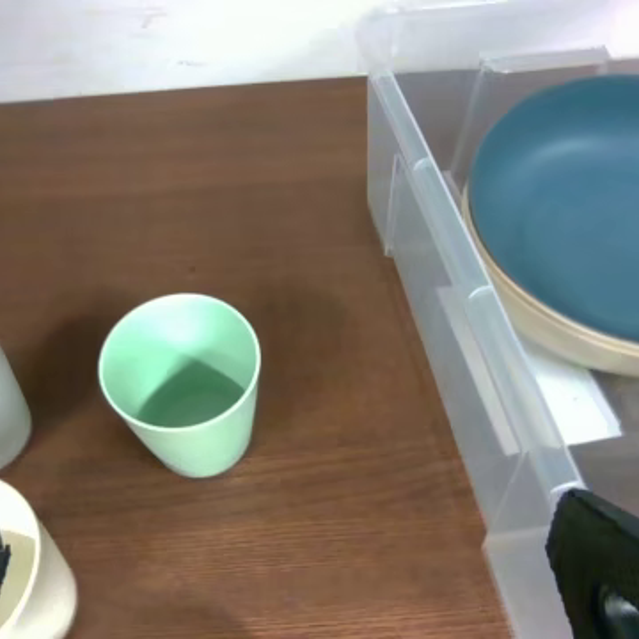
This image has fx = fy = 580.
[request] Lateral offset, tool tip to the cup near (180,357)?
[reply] 0.057 m left.
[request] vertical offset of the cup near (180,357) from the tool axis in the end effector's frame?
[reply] 0.091 m down.
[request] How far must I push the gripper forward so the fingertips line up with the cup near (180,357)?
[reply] 0.215 m.
